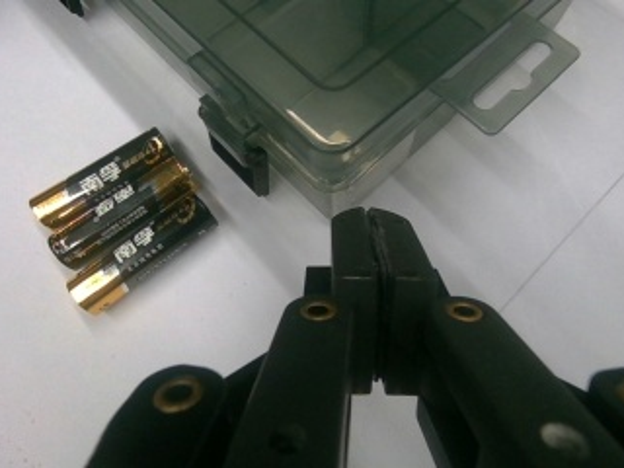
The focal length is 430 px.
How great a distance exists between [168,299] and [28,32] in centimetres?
13.6

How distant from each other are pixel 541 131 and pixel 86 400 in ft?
0.582

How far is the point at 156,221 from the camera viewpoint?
136 mm

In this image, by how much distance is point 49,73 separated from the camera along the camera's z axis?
0.576ft

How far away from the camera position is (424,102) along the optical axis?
11.1 cm

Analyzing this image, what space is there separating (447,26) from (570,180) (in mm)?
72

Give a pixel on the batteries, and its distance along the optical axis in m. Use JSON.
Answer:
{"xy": [119, 219], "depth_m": 0.137}

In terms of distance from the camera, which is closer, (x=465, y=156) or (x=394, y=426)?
(x=394, y=426)

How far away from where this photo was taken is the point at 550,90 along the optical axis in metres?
0.156

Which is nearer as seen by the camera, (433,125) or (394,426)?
(394,426)

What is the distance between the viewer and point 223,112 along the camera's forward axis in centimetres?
12.3

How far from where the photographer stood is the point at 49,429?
0.426 feet

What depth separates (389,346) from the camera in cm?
7.6

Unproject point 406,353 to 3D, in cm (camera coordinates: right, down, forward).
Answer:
(1.7, 2.2, 7.5)

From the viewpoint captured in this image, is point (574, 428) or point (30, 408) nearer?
point (574, 428)

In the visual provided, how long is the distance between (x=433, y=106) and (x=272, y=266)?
71 mm

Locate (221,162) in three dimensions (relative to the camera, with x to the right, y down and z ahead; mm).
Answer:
(-33, -26, 155)

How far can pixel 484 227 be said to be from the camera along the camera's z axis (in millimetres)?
141
